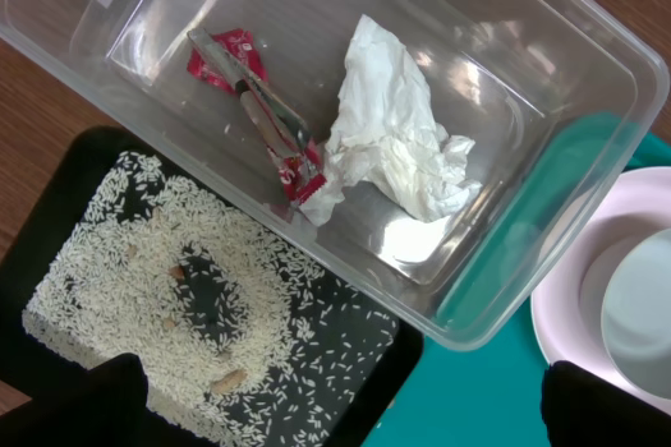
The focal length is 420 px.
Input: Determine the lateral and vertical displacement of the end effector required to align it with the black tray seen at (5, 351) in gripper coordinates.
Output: 10.2in to the left, 5.8in down
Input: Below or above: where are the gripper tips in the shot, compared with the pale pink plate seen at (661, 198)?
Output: below
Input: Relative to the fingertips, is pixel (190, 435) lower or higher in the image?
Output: lower
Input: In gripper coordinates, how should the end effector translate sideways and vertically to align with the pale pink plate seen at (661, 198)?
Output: 9.3in to the right, 1.6in down
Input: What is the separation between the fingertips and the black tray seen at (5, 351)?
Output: 13.4in
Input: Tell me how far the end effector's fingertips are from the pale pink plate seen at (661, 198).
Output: 12.7in
